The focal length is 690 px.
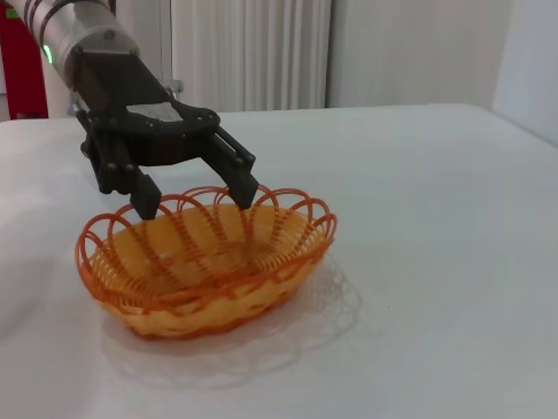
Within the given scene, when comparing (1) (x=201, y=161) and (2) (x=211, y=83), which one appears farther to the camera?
(2) (x=211, y=83)

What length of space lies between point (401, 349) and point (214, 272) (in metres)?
0.14

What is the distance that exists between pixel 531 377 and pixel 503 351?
0.081 feet

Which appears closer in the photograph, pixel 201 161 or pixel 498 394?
pixel 498 394

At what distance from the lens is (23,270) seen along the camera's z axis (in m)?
0.48

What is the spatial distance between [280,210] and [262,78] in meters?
1.41

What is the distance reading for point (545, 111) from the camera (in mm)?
784

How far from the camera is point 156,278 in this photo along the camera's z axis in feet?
1.51

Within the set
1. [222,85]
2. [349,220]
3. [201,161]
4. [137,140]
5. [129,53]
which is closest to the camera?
[137,140]

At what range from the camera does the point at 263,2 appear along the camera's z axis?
174.0 centimetres

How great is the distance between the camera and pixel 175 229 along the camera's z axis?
48.0 cm

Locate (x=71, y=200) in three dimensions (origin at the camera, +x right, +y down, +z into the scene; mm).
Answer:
(-177, -8, 589)

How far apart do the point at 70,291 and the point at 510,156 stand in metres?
0.48

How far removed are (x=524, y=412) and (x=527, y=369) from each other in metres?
0.04

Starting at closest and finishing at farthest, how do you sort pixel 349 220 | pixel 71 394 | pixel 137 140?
pixel 71 394 → pixel 137 140 → pixel 349 220

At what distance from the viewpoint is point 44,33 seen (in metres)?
0.50

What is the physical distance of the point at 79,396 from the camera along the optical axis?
35.7 centimetres

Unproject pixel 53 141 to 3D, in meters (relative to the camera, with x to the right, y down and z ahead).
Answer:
(-0.238, -0.072, 0.731)

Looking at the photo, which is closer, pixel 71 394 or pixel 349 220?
pixel 71 394

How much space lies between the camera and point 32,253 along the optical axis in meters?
0.50

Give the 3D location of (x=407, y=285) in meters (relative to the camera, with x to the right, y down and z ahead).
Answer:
(0.087, 0.052, 0.476)

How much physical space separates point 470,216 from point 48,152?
1.354 ft

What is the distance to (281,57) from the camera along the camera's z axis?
1.80 meters
